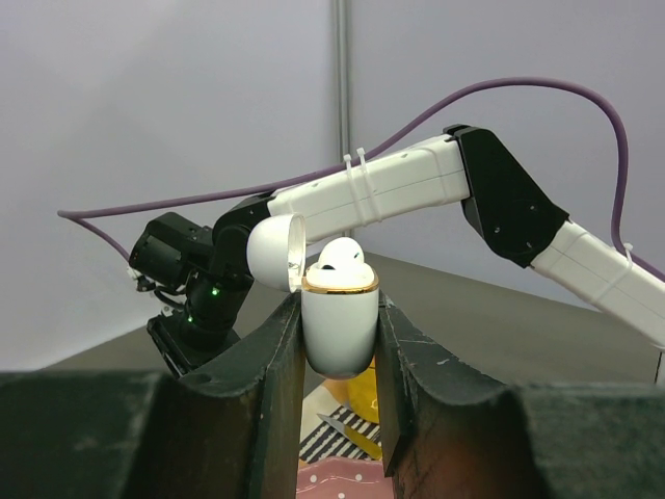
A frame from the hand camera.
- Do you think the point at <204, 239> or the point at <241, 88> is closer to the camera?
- That's the point at <204, 239>.
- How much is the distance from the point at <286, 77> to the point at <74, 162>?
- It comes to 18.4 inches.
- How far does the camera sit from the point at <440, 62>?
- 32.8 inches, roughly.
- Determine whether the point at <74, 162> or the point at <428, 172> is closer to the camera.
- The point at <428, 172> is in front.
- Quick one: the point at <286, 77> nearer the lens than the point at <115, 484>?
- no
